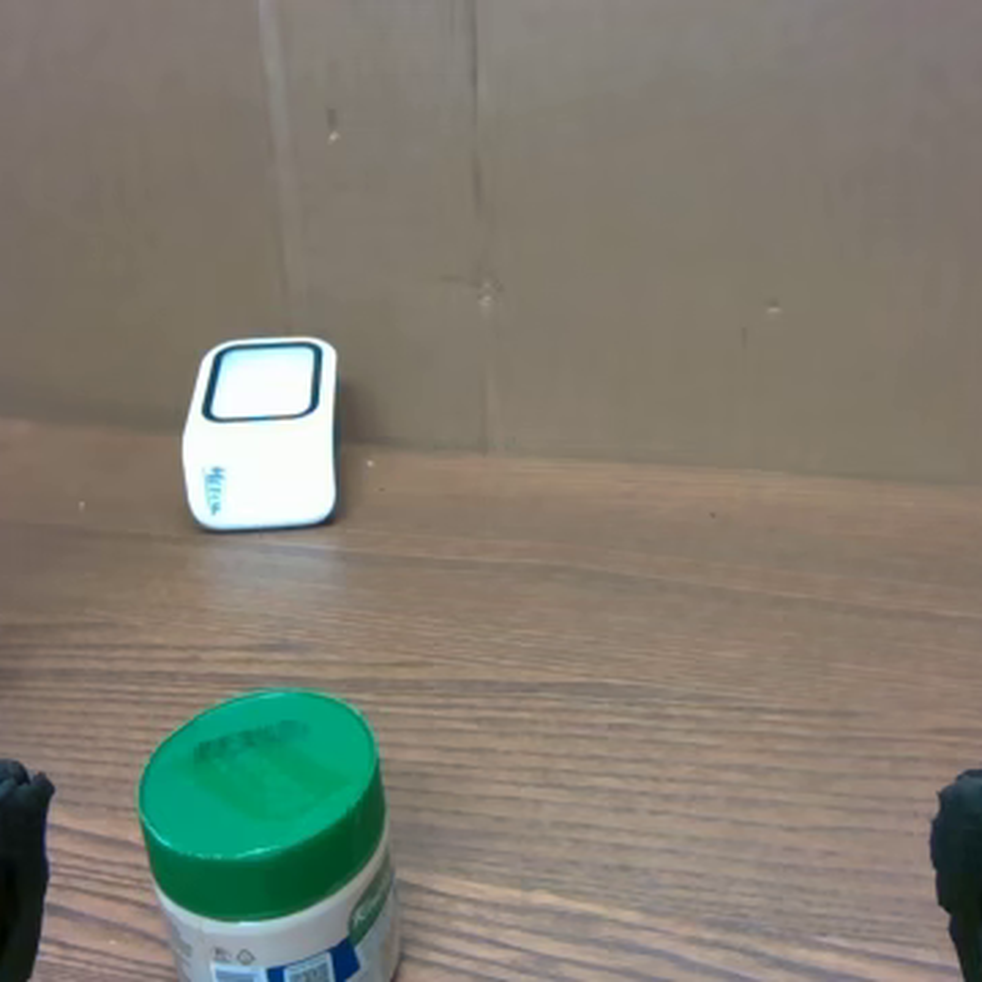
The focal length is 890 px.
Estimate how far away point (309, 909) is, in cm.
22.7
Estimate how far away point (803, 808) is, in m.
0.338
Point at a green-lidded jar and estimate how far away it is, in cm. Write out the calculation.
Position in the image: (263, 806)
Edges: (149, 854), (385, 829)
Size in pixels = sqrt((385 - 149)^2 + (854 - 829)^2) = 237 px
Physical size: about 6.1 cm
Distance = focal length * physical size / size in pixels = 890 * 6.1 / 237 = 22.9 cm
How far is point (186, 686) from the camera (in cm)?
41.3
